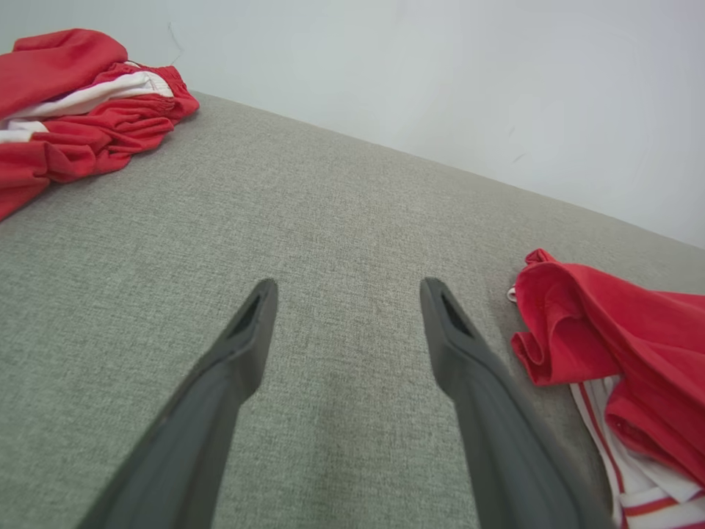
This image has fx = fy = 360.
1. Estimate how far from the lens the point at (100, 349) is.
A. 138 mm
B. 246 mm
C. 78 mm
A.
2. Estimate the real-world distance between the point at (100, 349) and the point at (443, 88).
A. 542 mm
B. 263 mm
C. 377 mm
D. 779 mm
A.
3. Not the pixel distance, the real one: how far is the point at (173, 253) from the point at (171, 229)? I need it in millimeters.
18 mm
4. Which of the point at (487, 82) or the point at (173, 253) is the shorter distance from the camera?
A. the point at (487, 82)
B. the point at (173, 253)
B.
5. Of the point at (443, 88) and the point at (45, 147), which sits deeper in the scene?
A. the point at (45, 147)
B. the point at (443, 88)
B.
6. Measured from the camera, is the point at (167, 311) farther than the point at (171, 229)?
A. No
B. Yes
A.
